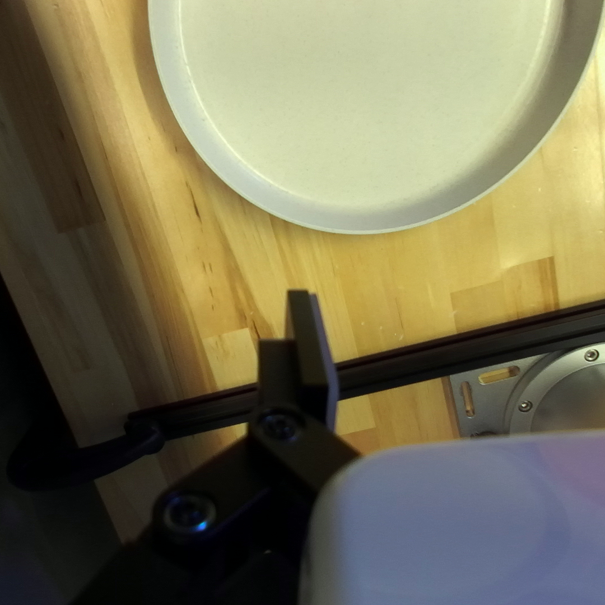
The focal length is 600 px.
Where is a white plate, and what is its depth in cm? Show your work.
Pixel: (363, 102)
Endpoints: (176, 116), (560, 116)
Span in pixels = 560 − 176 = 384 px
Real span ≈ 22.5 cm
Depth = focal length × real span ÷ span in pixels = 600 × 22.5 ÷ 384 = 35.2 cm
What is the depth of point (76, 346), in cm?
42.9
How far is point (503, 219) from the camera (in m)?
0.386
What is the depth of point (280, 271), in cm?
40.4
